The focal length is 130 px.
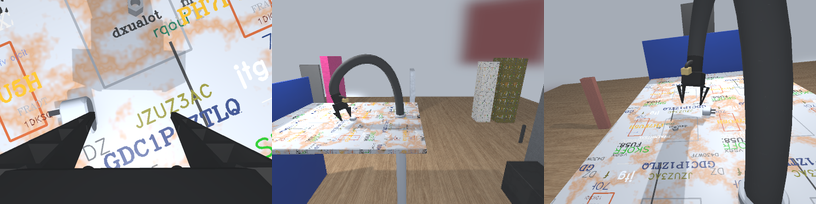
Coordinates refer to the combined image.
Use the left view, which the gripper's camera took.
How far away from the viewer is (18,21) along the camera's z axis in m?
0.166

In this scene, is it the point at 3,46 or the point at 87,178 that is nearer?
the point at 87,178

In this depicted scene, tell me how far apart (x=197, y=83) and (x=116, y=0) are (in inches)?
6.04

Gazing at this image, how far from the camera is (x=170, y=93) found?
0.554ft

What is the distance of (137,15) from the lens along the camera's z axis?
0.168 metres

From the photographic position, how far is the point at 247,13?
171 millimetres

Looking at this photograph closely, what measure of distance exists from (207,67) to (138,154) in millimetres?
148

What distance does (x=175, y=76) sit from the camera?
169 millimetres

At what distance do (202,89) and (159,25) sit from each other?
10.2cm

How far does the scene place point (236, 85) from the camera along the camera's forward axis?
0.558 ft

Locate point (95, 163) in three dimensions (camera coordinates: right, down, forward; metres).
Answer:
(-0.053, 0.081, 0.167)

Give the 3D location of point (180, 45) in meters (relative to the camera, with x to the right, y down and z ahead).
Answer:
(0.060, -0.074, 0.169)

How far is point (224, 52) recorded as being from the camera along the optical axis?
17.0 cm

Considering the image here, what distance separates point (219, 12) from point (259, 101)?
131mm

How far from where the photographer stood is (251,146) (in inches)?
6.70

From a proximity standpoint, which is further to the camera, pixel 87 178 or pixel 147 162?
pixel 147 162
